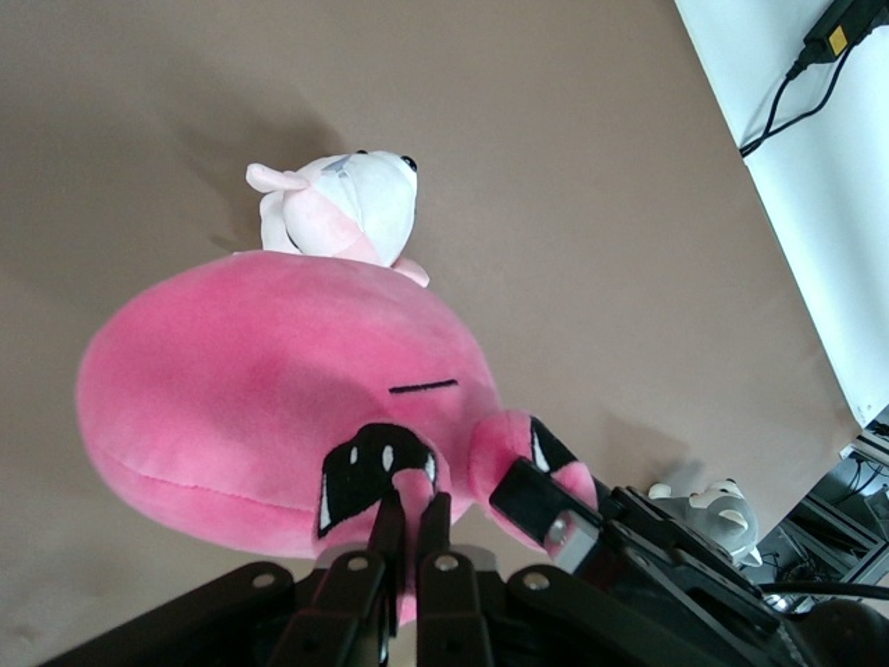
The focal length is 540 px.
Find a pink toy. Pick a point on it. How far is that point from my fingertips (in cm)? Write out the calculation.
Where the fingertips would meet: pixel (415, 543), depth ≈ 16.4 cm
Pink toy: pixel (236, 389), depth ≈ 20.5 cm
Forward = object depth - fingertip depth = 20.5 - 16.4 = 4.1 cm
Right of the fingertips ≈ -7.1 cm
Down from the fingertips ≈ -4.3 cm
Total distance = sqrt(forward^2 + right^2 + down^2) = sqrt(4.1^2 + (-7.1)^2 + (-4.3)^2) = 9.3 cm
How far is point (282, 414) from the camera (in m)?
0.20
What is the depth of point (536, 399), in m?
0.75
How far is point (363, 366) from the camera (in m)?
0.21
